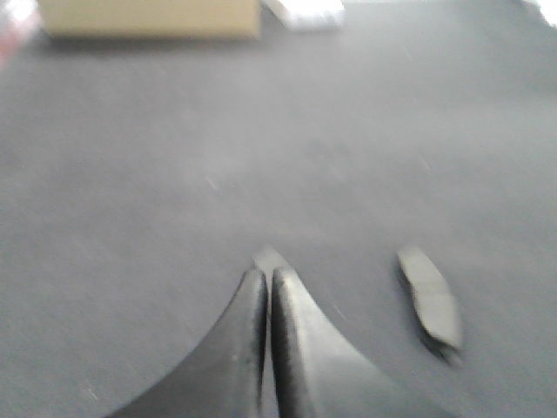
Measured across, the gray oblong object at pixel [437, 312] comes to 1.5 inches.
